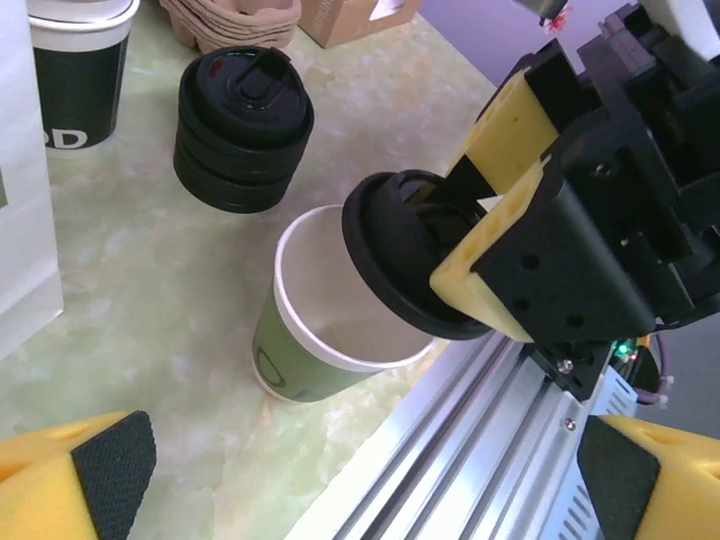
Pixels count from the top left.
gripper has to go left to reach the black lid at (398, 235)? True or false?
false

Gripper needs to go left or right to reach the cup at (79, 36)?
It's left for the cup at (79, 36).

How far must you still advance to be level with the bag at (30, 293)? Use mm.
Still 101 millimetres.

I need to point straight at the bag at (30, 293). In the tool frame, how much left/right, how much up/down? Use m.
The sideways and vertical offset from the gripper's axis to the bag at (30, 293) is 0.156 metres to the left and 0.036 metres down.

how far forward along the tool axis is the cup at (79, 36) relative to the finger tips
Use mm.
About 179 millimetres, forward only.

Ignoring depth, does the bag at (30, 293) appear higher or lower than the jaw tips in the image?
The bag at (30, 293) is higher in the image.

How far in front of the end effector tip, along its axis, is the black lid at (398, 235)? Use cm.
The black lid at (398, 235): 8.8 centimetres.

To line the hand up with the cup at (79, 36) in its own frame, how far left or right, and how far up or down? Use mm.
The sideways and vertical offset from the gripper's axis to the cup at (79, 36) is 147 millimetres to the left and 67 millimetres up.

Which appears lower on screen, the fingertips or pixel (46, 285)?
In the 2D image, the fingertips appear lower than pixel (46, 285).

